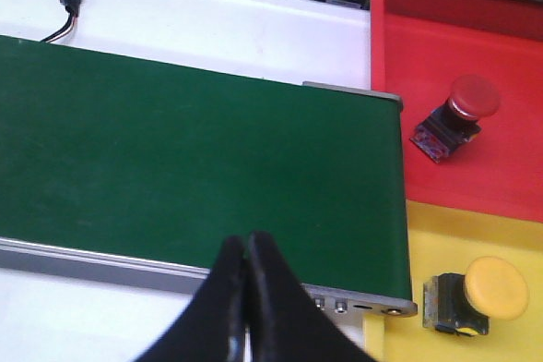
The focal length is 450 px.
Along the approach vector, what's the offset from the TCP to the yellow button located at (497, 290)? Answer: 5.1 inches
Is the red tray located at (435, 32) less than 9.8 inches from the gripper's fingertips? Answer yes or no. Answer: no
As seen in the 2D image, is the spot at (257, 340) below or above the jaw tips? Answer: below
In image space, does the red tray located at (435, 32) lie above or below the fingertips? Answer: above
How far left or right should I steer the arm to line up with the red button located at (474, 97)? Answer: right 6.7 inches
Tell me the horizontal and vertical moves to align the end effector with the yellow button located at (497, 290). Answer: right 5.8 inches, down 4.2 inches
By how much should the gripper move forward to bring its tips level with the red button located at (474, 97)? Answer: 9.5 inches
